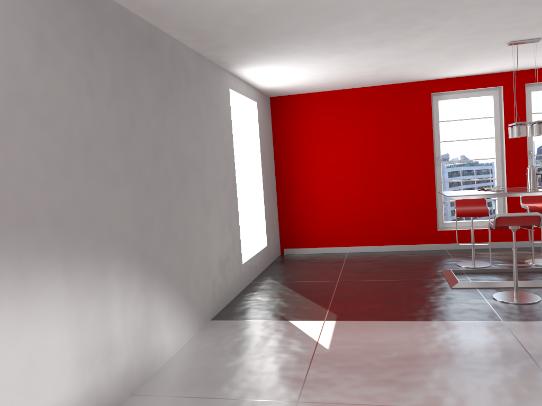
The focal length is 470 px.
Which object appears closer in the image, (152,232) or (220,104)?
(152,232)

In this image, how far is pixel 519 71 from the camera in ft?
22.4

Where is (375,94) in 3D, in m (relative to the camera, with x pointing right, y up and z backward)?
(1.62, 1.69, -7.28)

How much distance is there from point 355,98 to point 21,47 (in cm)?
575

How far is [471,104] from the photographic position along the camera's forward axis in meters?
7.11

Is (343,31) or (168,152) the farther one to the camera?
(343,31)

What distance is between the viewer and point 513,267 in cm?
453

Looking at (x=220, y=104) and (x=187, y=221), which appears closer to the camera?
(x=187, y=221)

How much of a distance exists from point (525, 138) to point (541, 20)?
2.93 metres

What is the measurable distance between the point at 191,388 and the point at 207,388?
0.35ft

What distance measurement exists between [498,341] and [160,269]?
261cm

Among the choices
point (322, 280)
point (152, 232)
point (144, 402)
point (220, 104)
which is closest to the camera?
point (144, 402)

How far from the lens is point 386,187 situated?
7368 mm

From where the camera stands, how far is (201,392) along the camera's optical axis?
3.04 meters

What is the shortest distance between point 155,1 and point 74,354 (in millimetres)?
2303

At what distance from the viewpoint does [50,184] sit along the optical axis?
242 centimetres

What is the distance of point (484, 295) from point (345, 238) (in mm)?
3039

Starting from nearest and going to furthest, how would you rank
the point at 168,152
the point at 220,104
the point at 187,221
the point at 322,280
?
the point at 168,152
the point at 187,221
the point at 220,104
the point at 322,280

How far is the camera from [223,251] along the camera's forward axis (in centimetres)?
501

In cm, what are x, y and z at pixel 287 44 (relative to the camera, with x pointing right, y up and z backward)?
(16, 153, -453)

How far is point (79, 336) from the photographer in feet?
8.49

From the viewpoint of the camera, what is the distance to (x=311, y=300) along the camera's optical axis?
16.3ft

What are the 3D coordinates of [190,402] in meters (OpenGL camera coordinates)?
(-0.50, -1.24, -2.92)
